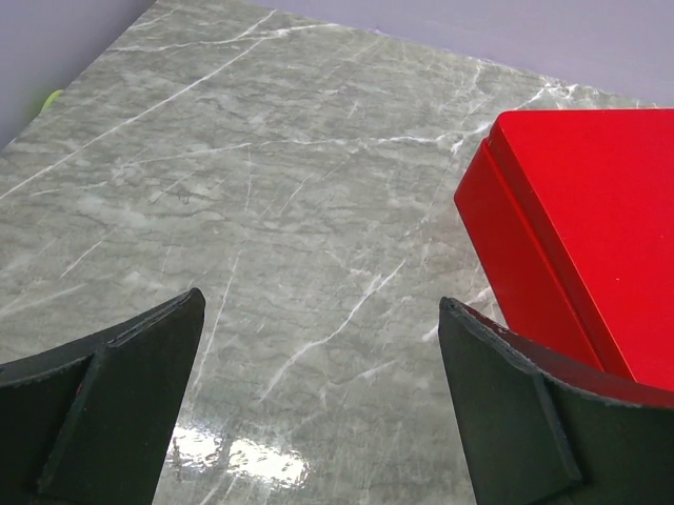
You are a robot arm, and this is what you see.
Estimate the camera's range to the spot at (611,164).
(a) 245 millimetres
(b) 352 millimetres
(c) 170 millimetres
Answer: a
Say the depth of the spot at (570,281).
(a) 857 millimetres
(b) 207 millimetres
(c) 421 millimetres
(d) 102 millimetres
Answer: b
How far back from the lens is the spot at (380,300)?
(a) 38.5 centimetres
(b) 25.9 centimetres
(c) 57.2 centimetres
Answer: b
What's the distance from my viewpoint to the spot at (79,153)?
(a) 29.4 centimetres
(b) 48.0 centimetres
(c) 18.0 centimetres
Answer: a
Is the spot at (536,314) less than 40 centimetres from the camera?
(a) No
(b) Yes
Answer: b
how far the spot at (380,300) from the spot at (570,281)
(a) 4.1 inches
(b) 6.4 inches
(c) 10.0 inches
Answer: a
